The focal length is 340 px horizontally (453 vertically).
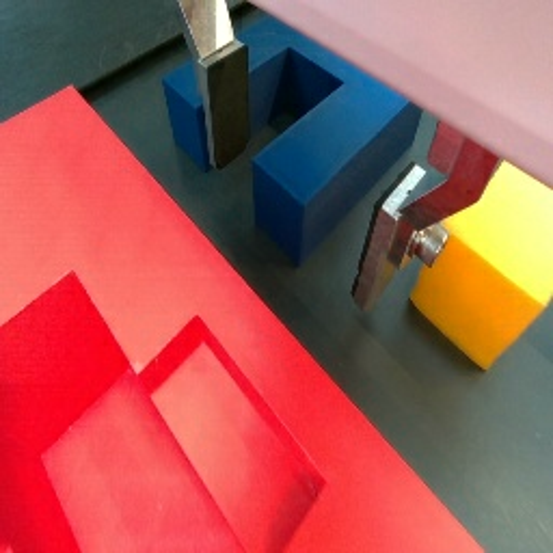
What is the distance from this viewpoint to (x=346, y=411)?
71 millimetres

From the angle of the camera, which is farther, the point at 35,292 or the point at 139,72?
the point at 139,72

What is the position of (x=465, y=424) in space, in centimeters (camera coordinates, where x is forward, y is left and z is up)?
(12.4, -7.2, -4.0)

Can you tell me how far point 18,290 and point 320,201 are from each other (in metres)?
0.106

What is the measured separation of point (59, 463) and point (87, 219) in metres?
0.063

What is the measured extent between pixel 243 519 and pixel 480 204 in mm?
114

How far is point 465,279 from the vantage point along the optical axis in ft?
0.396

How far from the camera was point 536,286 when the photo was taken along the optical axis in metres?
0.106

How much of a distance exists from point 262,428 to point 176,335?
26mm

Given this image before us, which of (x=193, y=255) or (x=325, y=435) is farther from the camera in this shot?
(x=193, y=255)

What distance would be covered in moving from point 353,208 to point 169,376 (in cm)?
12.0

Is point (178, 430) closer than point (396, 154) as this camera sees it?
Yes

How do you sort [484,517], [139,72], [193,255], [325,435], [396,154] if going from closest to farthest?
[325,435] → [193,255] → [484,517] → [396,154] → [139,72]

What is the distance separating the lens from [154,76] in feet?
0.758

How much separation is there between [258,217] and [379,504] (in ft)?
0.383

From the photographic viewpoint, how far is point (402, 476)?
0.216ft

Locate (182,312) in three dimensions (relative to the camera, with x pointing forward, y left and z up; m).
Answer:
(0.083, 0.021, -0.006)

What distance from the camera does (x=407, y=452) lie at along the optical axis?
0.120 metres

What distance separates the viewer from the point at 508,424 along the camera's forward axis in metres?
0.124

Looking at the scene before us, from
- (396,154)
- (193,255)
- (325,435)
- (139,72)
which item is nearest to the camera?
(325,435)

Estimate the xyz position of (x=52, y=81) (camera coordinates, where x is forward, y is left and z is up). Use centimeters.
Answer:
(20.2, 13.1, 9.0)

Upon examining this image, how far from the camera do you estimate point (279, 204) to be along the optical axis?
14.4 cm

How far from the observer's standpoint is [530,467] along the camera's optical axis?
11.7 cm
